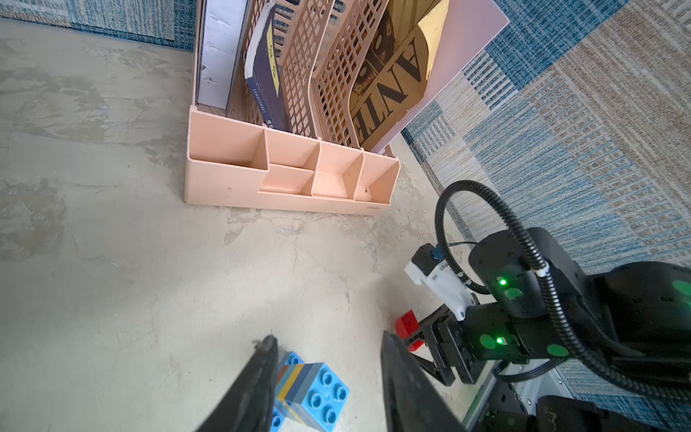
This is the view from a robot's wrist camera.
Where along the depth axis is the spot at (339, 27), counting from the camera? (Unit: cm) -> around 46.6 cm
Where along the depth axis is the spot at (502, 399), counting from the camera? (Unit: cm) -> around 42.5 cm
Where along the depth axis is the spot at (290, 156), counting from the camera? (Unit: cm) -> around 34.0 cm
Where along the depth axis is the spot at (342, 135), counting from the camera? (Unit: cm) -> around 44.2 cm
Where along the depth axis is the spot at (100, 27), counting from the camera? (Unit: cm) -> around 35.8 cm
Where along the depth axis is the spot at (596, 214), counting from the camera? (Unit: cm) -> around 46.6 cm
